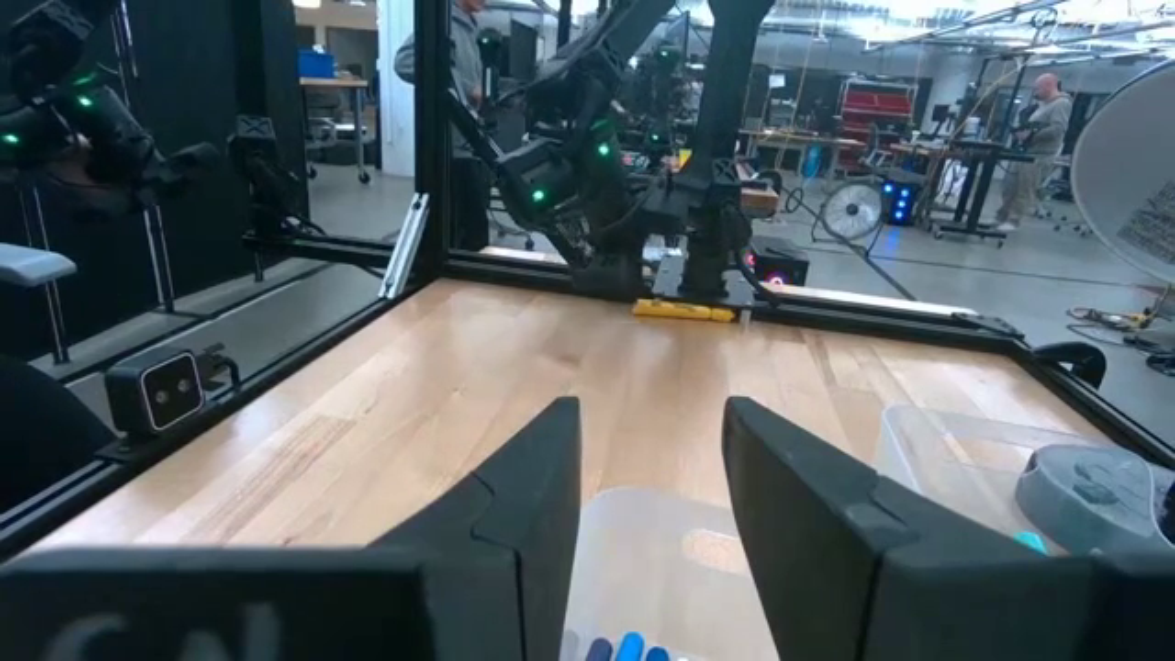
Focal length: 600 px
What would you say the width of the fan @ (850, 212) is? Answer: 0.35 m.
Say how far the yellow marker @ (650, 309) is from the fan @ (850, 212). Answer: 3.38 m.
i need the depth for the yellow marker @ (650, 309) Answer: 0.72 m.
